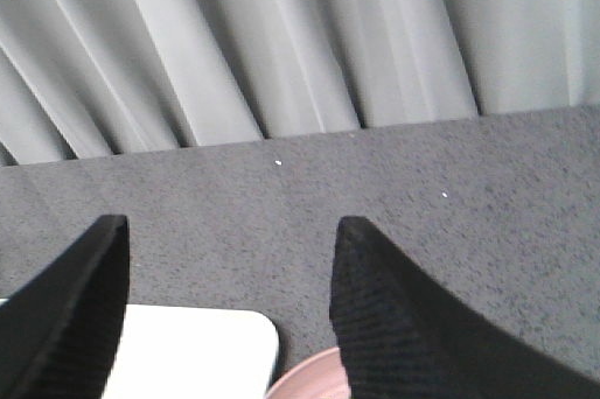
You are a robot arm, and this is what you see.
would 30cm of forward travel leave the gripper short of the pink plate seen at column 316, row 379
no
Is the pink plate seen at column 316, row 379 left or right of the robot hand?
right
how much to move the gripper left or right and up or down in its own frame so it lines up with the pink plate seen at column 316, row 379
right 6.3cm / down 26.6cm
